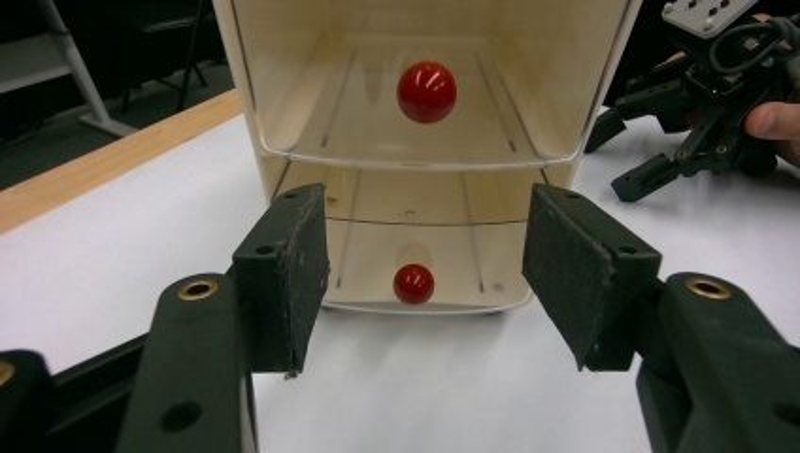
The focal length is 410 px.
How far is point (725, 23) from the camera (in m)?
0.250
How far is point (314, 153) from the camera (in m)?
0.155
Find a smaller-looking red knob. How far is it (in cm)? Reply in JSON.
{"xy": [414, 284], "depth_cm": 16.8}
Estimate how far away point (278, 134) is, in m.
0.158
